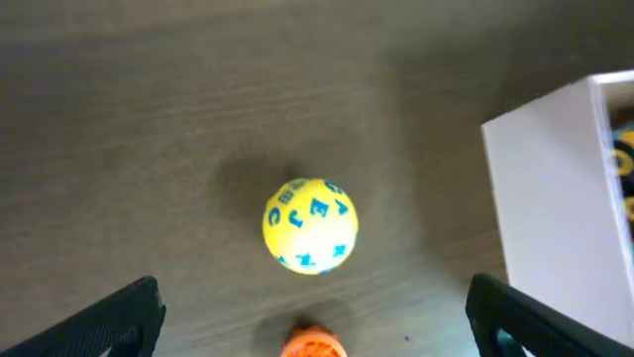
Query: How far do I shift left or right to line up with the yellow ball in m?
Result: 0.005 metres left.
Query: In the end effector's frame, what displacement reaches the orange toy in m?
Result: 0.003 metres left, 0.136 metres down and 0.085 metres forward.
